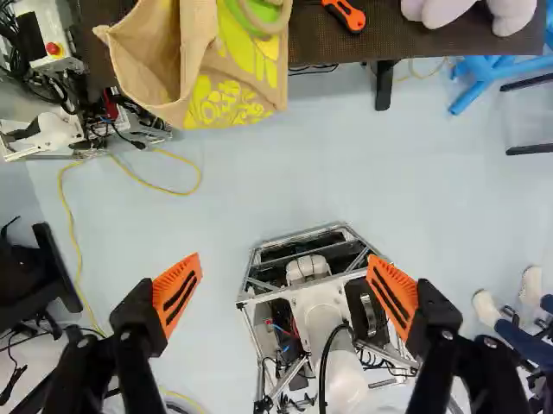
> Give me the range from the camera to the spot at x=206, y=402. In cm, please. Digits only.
152.6
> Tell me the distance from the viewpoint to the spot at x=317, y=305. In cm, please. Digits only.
68.3
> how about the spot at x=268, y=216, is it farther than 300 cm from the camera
no
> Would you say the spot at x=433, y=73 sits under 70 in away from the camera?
yes
